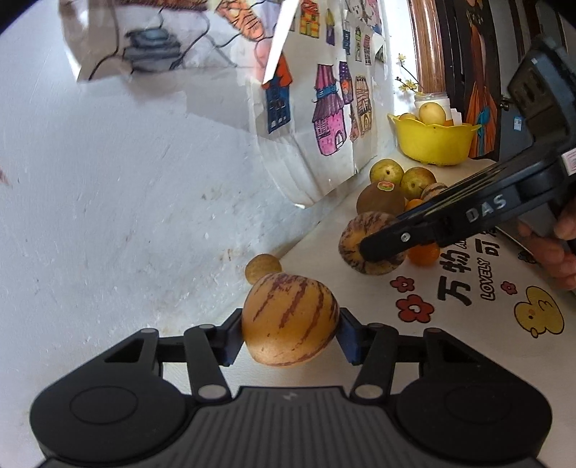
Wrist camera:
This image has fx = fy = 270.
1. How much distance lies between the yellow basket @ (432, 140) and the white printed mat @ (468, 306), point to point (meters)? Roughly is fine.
0.41 meters
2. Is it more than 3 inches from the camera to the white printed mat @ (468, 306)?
Yes
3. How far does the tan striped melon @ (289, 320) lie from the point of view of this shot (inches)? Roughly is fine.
5 inches
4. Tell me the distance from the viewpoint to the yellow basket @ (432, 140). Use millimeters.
451 millimeters
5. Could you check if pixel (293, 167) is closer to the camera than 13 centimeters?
No
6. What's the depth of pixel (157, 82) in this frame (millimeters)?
116 millimeters
